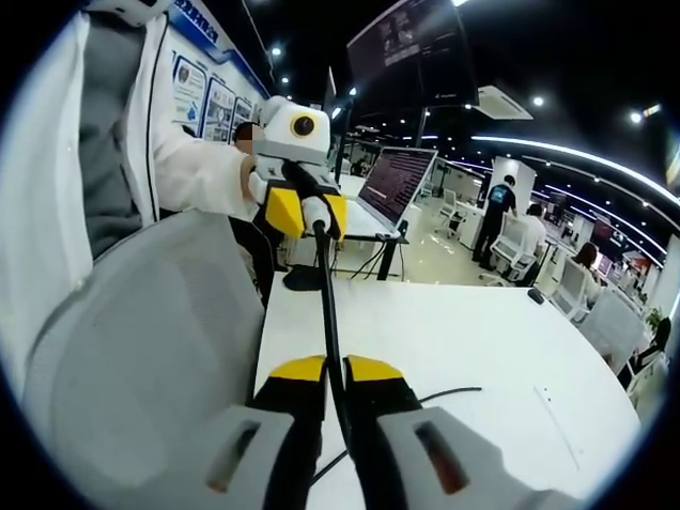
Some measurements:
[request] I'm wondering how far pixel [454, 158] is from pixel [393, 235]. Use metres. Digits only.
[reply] 5.608
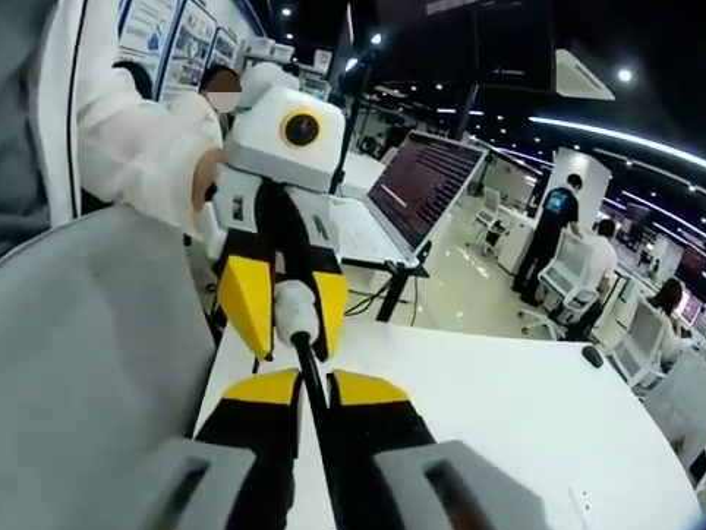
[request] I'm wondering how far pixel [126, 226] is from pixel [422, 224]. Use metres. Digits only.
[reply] 0.479
